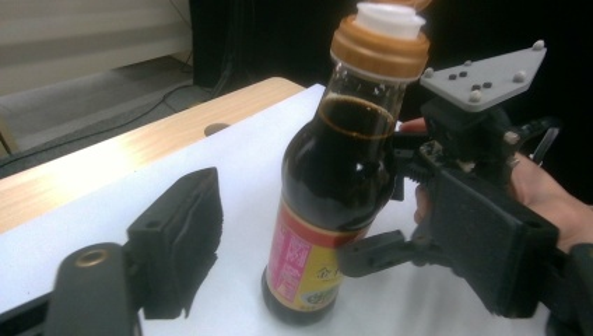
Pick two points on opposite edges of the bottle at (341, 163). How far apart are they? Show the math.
True size ≈ 5.9 cm
Edge pixels: (287, 149), (394, 177)
Size in pixels = √((394 - 287)² + (177 - 149)²) = 111 px
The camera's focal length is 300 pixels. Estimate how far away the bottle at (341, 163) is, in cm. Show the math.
Depth = focal length · true size / size in pixels = 300 · 5.9 / 111 = 15.9 cm
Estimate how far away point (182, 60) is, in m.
2.089
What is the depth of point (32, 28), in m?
1.098
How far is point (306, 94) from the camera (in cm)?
57.9
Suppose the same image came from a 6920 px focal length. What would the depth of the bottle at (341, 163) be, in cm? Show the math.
Depth = focal length · true size / size in pixels = 6920 · 5.9 / 111 = 367.8 cm
